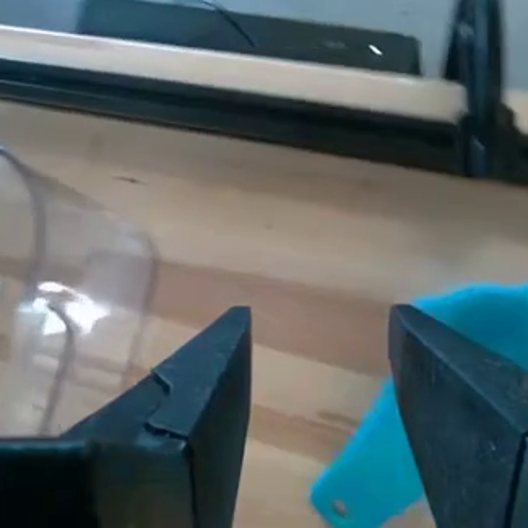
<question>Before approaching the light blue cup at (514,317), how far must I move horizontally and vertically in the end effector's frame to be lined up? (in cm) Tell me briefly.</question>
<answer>It's 8.0 cm to the right and 4.4 cm down.</answer>
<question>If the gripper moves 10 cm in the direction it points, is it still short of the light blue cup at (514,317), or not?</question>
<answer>nope</answer>
